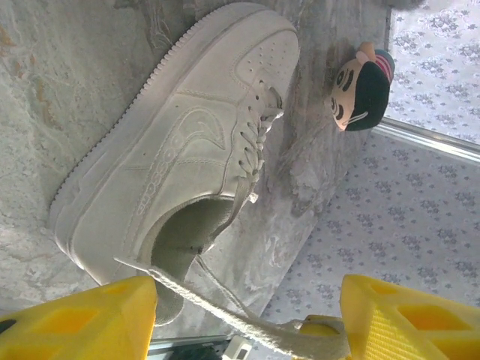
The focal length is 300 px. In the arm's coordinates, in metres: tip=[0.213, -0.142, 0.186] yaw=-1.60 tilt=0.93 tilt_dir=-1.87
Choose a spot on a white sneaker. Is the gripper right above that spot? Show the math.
White sneaker: at (170, 176)
Where the gripper would land: (23, 131)
Offset right in the image ~ 0.048 m
Offset up in the image ~ -0.030 m
Image right, in the arm's axes = (cos(yaw), sin(yaw)) = (cos(-1.60), sin(-1.60)) = (-0.029, -1.000)
Image up, in the arm's axes = (-sin(yaw), cos(yaw)) = (1.000, -0.029)
Move = offset right * image right + offset up * image up = 0.048 * (-0.029, -1.000) + (-0.030) * (1.000, -0.029) = (-0.031, -0.047) m
Target = tip + move = (0.213, -0.142) + (-0.031, -0.047) = (0.182, -0.189) m
Length of the move = sqrt((-0.031)**2 + (-0.047)**2) = 0.056 m
Lined up (within 0.02 m)? 0.056 >= 0.02, so no
